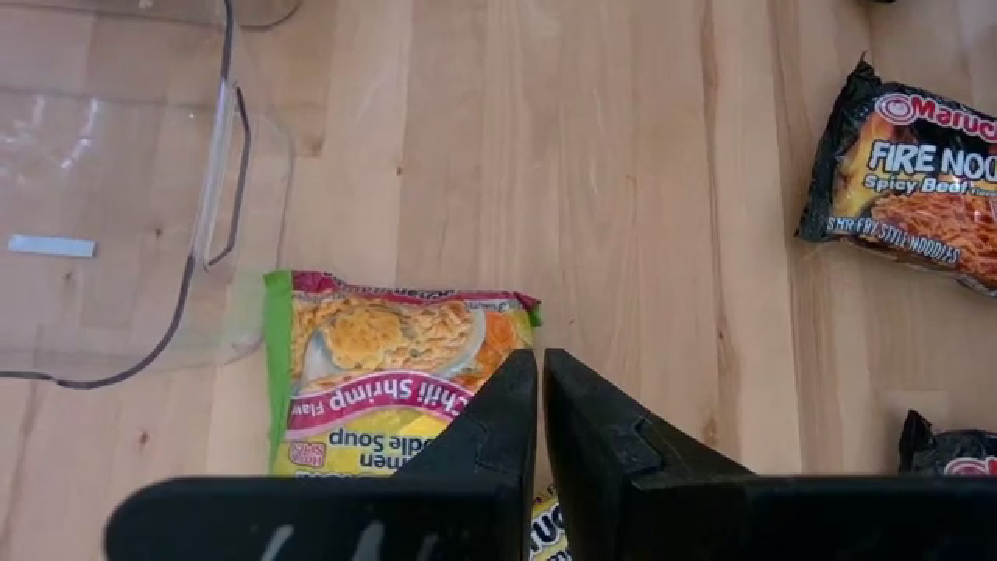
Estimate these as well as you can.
- Of the black Maruchan packet @ x=901, y=200 and the chili shrimp packet @ x=385, y=356, how many sit further left in the photo than the chili shrimp packet @ x=385, y=356: none or one?
- none
- If I widen the canvas only on the side where the black Maruchan packet @ x=901, y=200 lies relative to the gripper, do I extend the right or left edge?
- right
